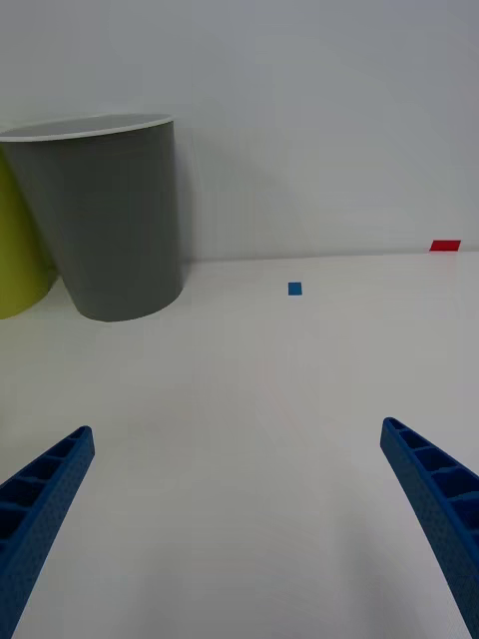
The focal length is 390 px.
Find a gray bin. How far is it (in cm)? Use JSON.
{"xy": [110, 214], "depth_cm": 42.8}
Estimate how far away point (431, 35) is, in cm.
47.2
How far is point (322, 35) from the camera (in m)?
0.477
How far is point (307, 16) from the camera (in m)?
0.467
